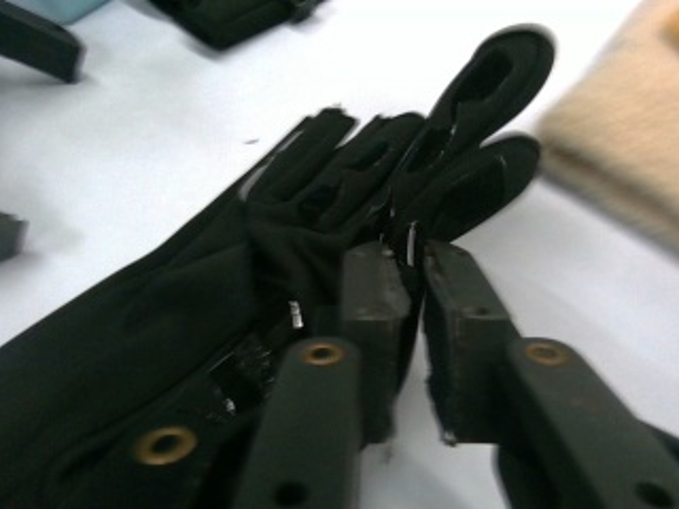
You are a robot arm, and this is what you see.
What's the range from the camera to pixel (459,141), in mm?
It's 108 mm away.
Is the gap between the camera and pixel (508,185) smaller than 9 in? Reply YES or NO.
YES
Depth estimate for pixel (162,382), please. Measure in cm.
It's about 10.3 cm away.
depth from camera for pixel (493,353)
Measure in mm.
It's 71 mm away.
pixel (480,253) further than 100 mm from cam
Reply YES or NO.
YES
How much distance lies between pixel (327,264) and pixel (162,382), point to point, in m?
About 0.046 m apart.
